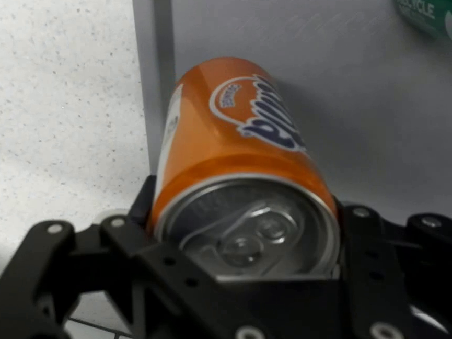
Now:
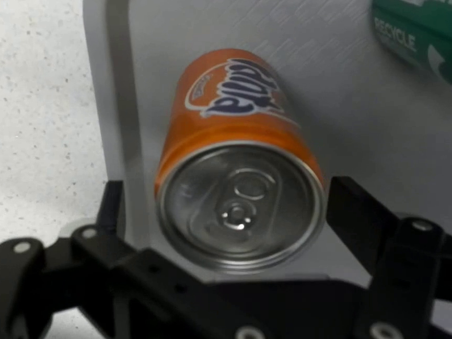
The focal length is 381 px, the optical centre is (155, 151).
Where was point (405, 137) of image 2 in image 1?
[422, 103]
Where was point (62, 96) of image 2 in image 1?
[106, 69]
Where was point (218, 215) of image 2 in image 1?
moved
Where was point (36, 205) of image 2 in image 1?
[78, 172]
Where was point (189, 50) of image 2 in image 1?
[225, 24]
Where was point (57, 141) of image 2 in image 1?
[100, 111]
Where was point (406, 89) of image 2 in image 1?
[425, 58]
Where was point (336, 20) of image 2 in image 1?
out of view
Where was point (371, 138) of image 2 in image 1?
[390, 105]
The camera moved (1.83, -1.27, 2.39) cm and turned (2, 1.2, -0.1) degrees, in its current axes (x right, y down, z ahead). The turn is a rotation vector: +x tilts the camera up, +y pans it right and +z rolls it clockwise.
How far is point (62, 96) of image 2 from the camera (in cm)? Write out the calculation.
Match in image 1: (106, 69)
Lens distortion: small
Corrected for the turn = (106, 69) rotated by (-2, -1.2, 0.1) degrees = (98, 83)
Disparity in x = 98 − 62 = 36 px
Pixels from centre = 98 − 155 = -57 px
Depth = (focal length × move right − pixels from centre × move ahead) / disparity = (381 × 1.83 − (-57) × 2.39) / 36 = (697.23 − (-136.23)) / 36 = 833.46 / 36 = 23.2 cm
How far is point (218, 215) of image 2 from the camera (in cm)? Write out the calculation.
Match in image 1: it moved, so can't triangulate
Estimated depth ≈ 12.9 cm
